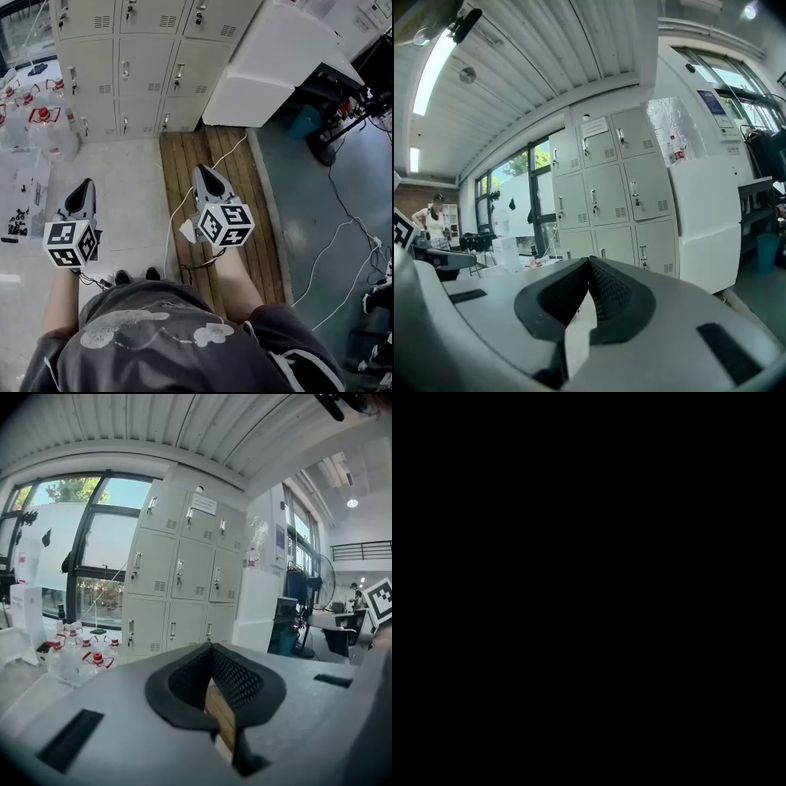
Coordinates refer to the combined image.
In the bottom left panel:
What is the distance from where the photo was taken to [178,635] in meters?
0.86

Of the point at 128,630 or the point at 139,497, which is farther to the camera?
the point at 139,497

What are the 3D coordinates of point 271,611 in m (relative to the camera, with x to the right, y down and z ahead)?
(0.841, 0.250, 1.111)

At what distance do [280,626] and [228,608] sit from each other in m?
1.27

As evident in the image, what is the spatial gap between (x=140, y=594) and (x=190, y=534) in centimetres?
55.5

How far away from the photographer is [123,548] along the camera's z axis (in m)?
1.30

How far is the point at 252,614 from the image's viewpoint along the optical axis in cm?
101.2

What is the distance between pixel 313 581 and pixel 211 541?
61.47 inches

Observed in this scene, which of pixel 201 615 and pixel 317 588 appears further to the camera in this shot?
pixel 317 588

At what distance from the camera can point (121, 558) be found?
130.6 centimetres

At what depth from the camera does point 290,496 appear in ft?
7.72

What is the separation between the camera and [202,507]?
0.83 meters

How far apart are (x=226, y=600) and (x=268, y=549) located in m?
1.43

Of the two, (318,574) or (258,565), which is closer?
(258,565)

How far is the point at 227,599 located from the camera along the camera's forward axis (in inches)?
37.86

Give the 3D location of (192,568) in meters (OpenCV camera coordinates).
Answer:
(-0.027, -0.162, 0.850)

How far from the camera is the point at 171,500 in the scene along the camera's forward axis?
0.75 m
